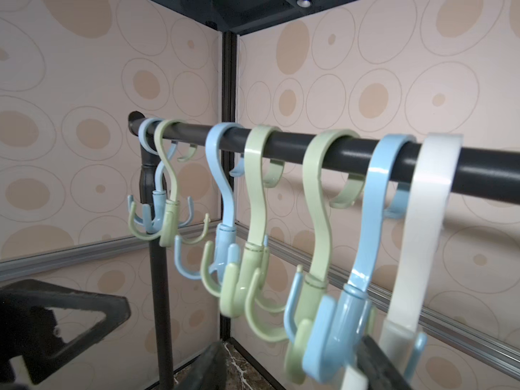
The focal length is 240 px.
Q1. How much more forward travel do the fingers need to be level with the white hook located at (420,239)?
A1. 0.7 inches

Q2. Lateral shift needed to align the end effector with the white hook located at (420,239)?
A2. right by 1.9 inches

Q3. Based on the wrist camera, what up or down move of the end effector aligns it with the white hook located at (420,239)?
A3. up by 1.5 inches

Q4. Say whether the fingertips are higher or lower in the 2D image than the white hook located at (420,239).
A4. lower

